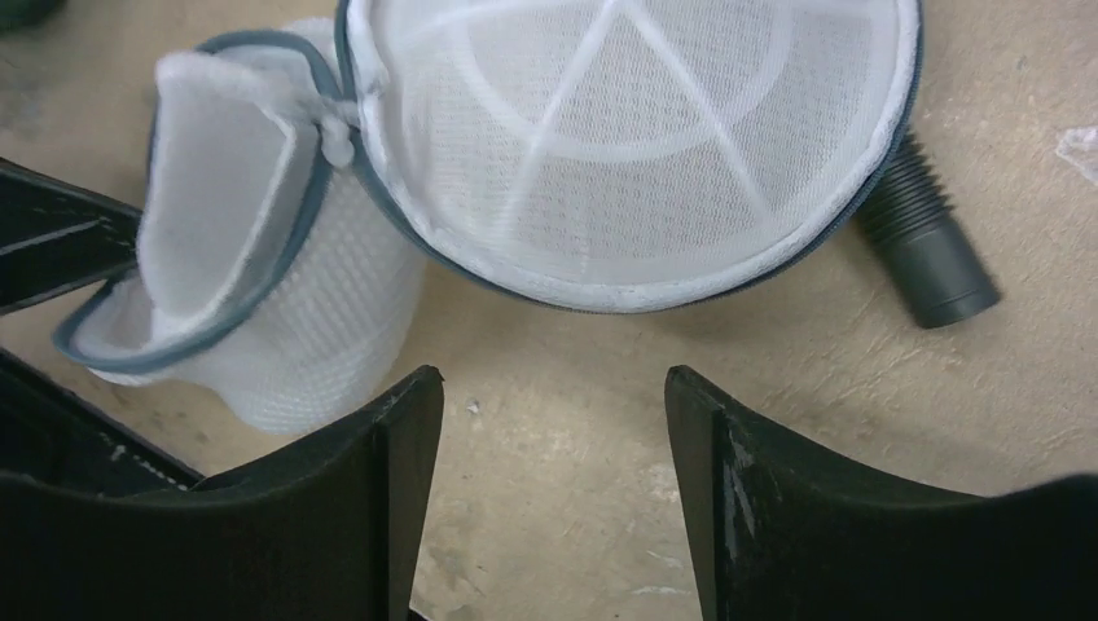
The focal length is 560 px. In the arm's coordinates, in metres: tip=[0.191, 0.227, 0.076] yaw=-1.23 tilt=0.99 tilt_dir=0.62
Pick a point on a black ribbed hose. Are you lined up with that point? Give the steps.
Black ribbed hose: at (913, 232)
Where the gripper would land if it went straight down: (623, 365)
Error right in the image ≈ 0.092 m
Error up in the image ≈ 0.039 m
Image right, in the arm's axes = (cos(yaw), sin(yaw)) = (cos(-1.23), sin(-1.23)) = (0.334, -0.942)
Image up, in the arm's axes = (-sin(yaw), cos(yaw)) = (0.942, 0.334)
Move = error right × image right + error up × image up = 0.092 × (0.334, -0.942) + 0.039 × (0.942, 0.334) = (0.067, -0.074) m
Goal = tip + move = (0.191, 0.227) + (0.067, -0.074) = (0.258, 0.153) m
Length of the move = √(0.067² + (-0.074)²) = 0.100 m
Lined up (within 0.02 m)? 0.100 ≥ 0.02, so no
